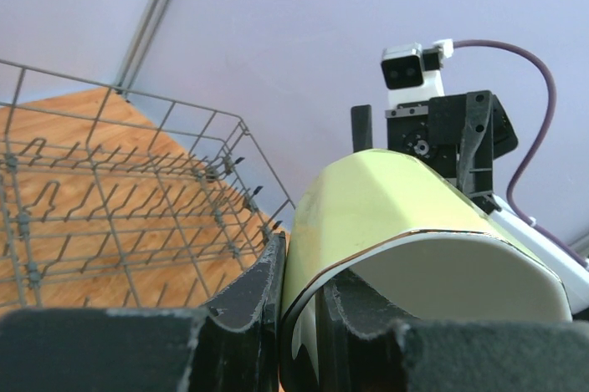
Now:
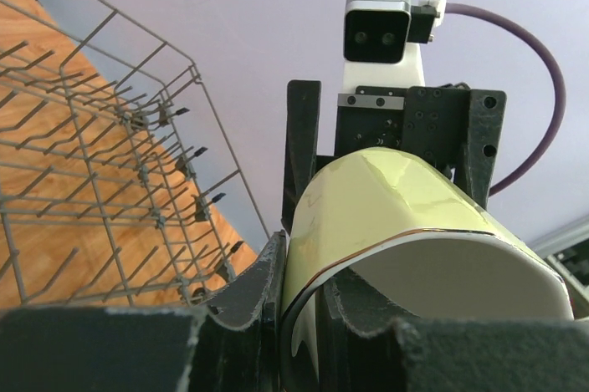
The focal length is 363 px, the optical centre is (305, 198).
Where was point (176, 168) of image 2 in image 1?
[243, 206]
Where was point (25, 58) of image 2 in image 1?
[125, 152]
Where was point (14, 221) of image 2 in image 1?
[134, 269]
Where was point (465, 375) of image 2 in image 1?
on the gripper
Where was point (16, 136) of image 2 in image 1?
[125, 210]
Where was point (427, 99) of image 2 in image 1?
moved
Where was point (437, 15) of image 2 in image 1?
moved
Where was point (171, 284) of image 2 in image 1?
hidden
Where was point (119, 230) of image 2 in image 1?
[207, 264]
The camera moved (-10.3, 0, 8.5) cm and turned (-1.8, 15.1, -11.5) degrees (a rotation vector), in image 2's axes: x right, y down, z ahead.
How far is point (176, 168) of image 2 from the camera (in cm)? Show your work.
In image 1: (243, 206)
Lens distortion: small
Corrected for the turn = (243, 206) rotated by (1.8, -15.1, 11.5) degrees = (139, 171)
Disparity in x = 139 − 176 = -37 px
Pixels from centre = 139 − 305 = -166 px
Depth = (focal length × move right − pixels from centre × move ahead) / disparity = (363 × (-10.3) − (-166) × 8.5) / (-37) = (-3738.9 − (-1411)) / (-37) = -2327.9 / (-37) = 62.9 cm
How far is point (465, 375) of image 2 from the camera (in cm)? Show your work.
In image 1: it moves with the camera, so can't triangulate
Estimated depth ≈ 3.1 cm
